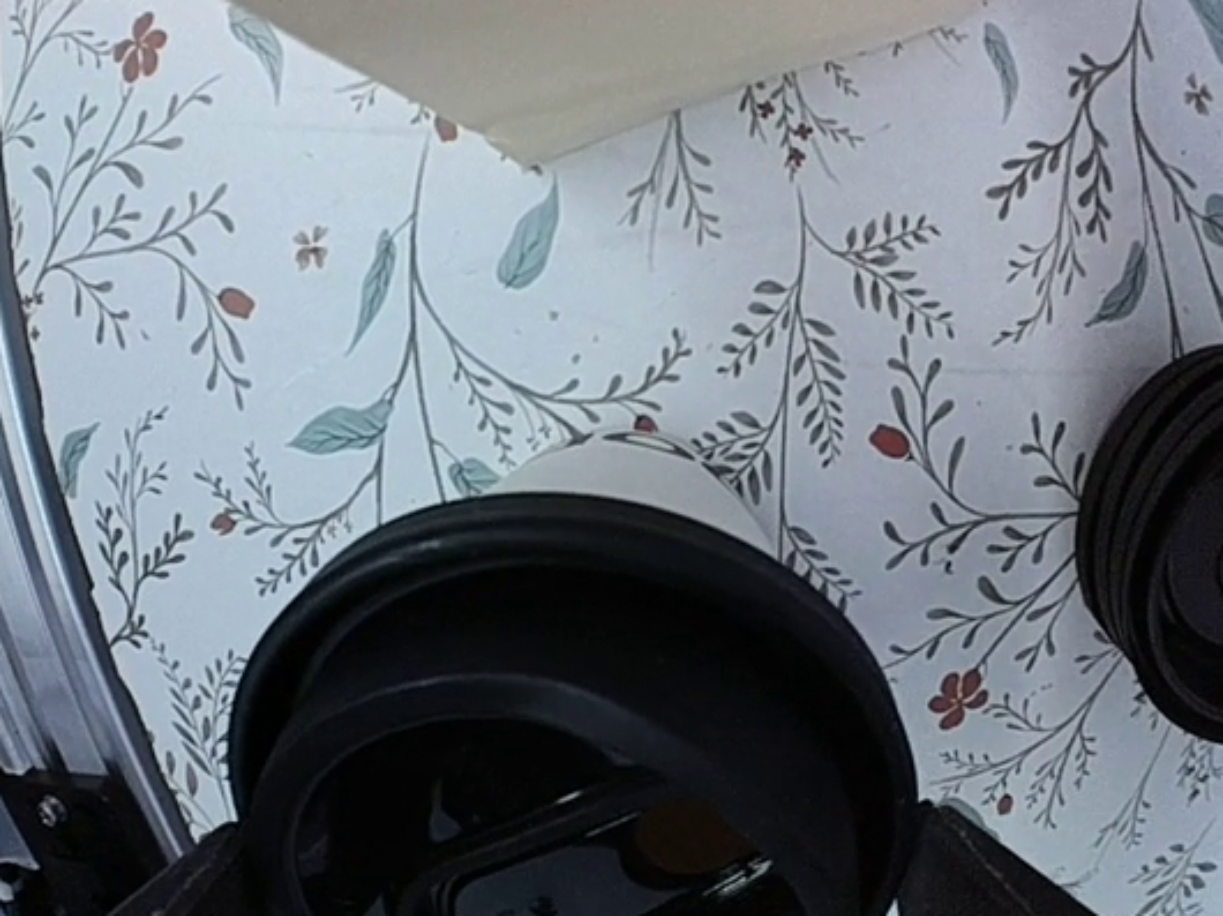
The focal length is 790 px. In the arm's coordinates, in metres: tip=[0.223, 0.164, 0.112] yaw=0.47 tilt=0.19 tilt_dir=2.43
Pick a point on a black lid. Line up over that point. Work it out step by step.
Black lid: pixel (568, 760)
Where the gripper would land: (585, 867)
Error right in the picture ≈ -0.001 m
Error up in the picture ≈ 0.021 m
Picture right, in the arm's axes = (cos(yaw), sin(yaw)) = (cos(0.47), sin(0.47)) = (0.892, 0.453)
Picture up, in the arm's axes = (-sin(yaw), cos(yaw)) = (-0.453, 0.892)
Move = error right × picture right + error up × picture up = -0.001 × (0.892, 0.453) + 0.021 × (-0.453, 0.892) = (-0.010, 0.018) m
Goal = tip + move = (0.223, 0.164) + (-0.010, 0.018) = (0.213, 0.182) m
Distance to move = √((-0.010)² + 0.018²) = 0.021 m
Lined up to begin with (within 0.02 m)? 0.021 ≥ 0.02, so no
